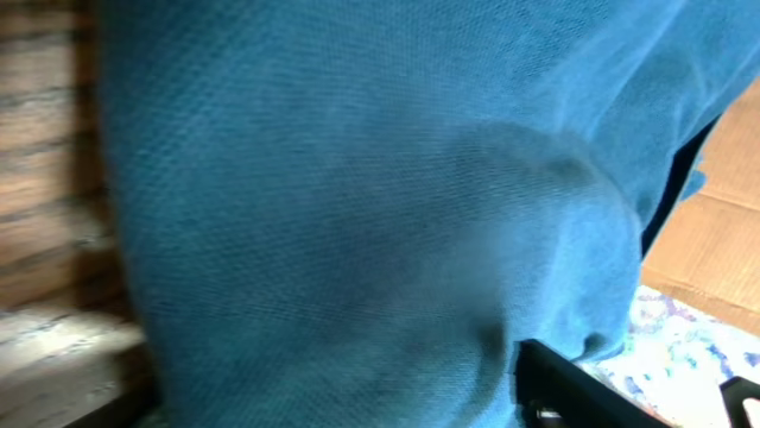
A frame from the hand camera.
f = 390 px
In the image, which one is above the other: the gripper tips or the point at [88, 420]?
the gripper tips
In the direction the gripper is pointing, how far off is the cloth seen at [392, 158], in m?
0.007 metres
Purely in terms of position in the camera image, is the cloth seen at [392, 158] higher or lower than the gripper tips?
higher
